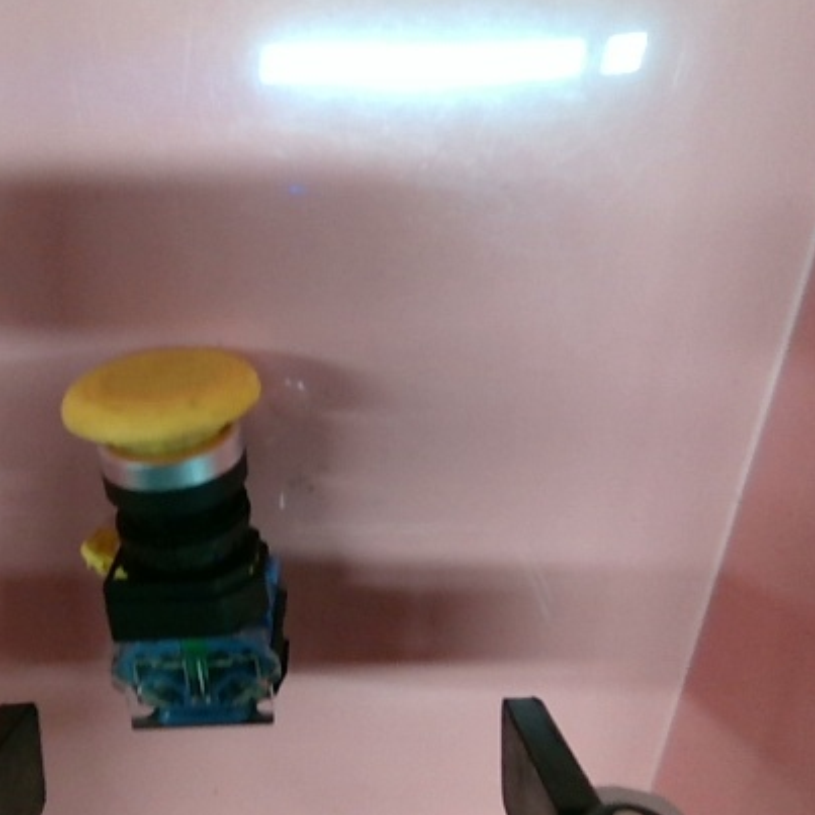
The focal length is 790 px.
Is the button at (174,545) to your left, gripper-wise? Yep
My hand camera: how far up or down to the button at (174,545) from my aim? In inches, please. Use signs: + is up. +1.6
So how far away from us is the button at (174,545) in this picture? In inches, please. 6.2
